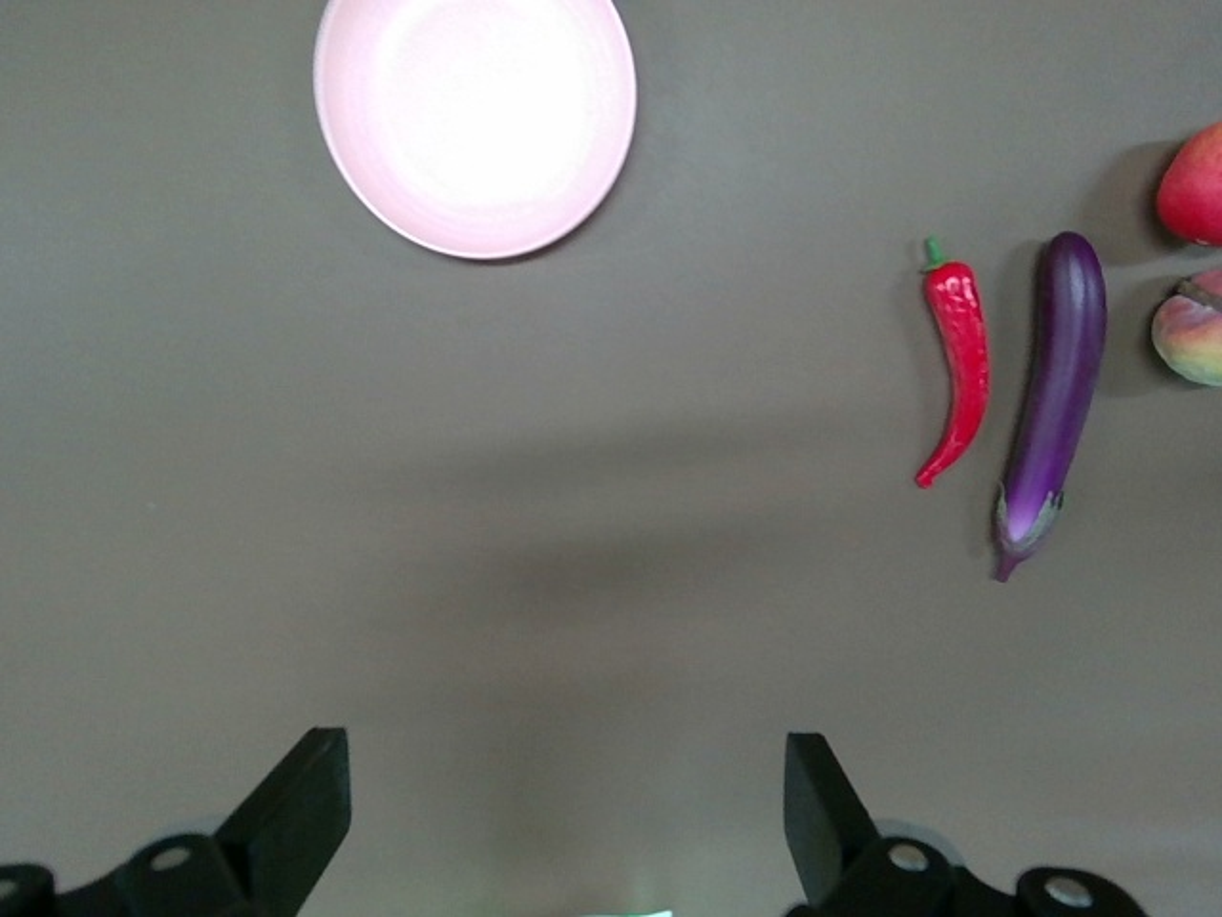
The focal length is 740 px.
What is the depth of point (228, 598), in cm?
55.6
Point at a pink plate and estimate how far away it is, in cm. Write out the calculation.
Position in the image: (478, 119)
Edges: (323, 129), (631, 129)
Apparent size = 631 - 323 = 308 px
Actual size ≈ 19.2 cm
Depth = focal length · actual size / apparent size = 740 · 19.2 / 308 = 46.1 cm
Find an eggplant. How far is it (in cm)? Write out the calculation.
Position in the image: (1072, 300)
Edges: (1026, 558), (1084, 237)
Apparent size = √((1084 - 1026)² + (558 - 237)²) = 326 px
Actual size ≈ 22.5 cm
Depth = focal length · actual size / apparent size = 740 · 22.5 / 326 = 51.1 cm
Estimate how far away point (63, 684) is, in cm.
57.1
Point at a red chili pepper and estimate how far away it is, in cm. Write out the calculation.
Position in the image: (951, 295)
Edges: (951, 462), (959, 262)
Apparent size = √((959 - 951)² + (462 - 262)²) = 200 px
Actual size ≈ 14.0 cm
Depth = focal length · actual size / apparent size = 740 · 14.0 / 200 = 51.8 cm
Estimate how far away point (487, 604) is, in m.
0.561
